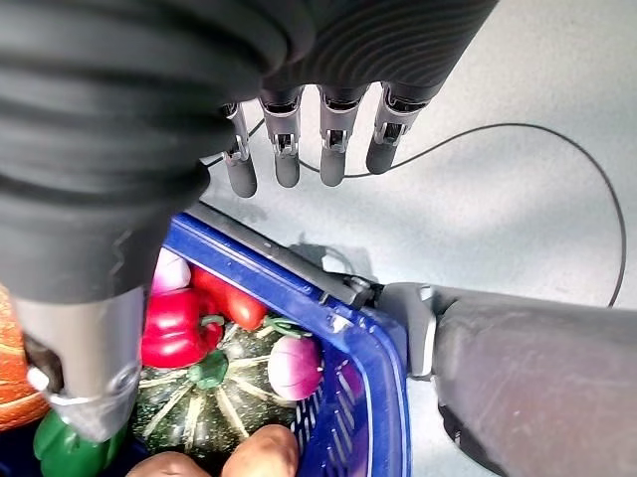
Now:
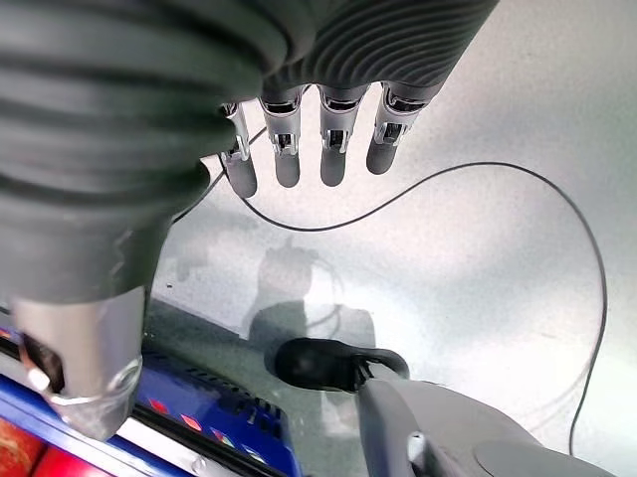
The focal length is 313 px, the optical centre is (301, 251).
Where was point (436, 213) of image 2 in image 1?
[464, 168]
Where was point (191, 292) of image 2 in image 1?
hidden
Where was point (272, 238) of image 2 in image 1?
[307, 181]
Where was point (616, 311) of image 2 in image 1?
[633, 275]
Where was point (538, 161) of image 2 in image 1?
[571, 125]
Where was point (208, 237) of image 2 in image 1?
hidden
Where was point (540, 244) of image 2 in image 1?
[564, 205]
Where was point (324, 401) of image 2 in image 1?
hidden
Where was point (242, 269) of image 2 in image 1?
[278, 207]
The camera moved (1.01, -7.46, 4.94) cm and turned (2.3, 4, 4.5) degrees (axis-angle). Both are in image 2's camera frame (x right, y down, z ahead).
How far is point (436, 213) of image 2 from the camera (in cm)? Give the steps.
Same point in image 1: (464, 168)
Lens distortion: small
Corrected for the turn = (464, 168) rotated by (-2.3, -4, -4.5) degrees = (430, 173)
Shift in y = 173 - 213 = -40 px
Pixels from centre = 173 - 251 = -78 px
Depth = (focal length * move down - pixels from centre * move ahead) / shift = (313 * (-7.46) - (-78) * 4.94) / (-40) = (-2334.98 - (-385.32)) / (-40) = -1949.66 / (-40) = 48.7 cm
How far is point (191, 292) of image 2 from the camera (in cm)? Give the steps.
Same point in image 1: hidden, so can't triangulate
Depth by eye: about 45.9 cm
